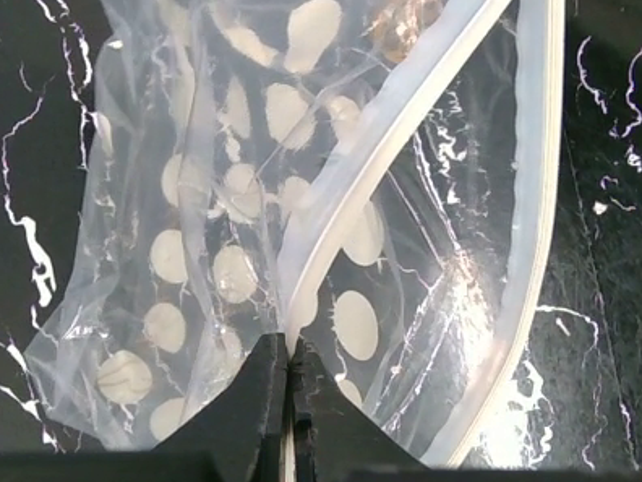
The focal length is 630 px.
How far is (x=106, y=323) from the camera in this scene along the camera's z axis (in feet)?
1.144

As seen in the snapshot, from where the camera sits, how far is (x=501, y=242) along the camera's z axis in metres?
0.338

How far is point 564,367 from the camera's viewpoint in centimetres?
33.7

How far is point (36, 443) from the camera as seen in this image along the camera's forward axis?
0.359m

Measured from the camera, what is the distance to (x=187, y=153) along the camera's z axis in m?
0.339

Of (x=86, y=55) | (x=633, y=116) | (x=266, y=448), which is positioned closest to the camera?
(x=266, y=448)

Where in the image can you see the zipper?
[412,125]

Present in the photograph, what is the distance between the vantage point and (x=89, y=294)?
1.163 ft

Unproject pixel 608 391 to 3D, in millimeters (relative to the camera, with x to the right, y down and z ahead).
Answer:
(153, 80, 335)

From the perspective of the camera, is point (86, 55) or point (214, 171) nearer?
point (214, 171)

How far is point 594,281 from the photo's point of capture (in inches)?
13.23

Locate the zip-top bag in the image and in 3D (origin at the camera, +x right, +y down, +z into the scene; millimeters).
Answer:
(218, 253), at (-54, 7, 329)

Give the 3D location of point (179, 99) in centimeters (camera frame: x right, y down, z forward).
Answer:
(-7.7, -7.6, 34.2)

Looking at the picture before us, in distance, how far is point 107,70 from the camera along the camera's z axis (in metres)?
0.355

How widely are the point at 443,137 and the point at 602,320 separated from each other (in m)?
0.128

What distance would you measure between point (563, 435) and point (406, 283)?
11.8cm

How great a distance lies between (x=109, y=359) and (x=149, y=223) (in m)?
0.080

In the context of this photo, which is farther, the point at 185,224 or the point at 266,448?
the point at 185,224

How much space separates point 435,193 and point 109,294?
188 millimetres
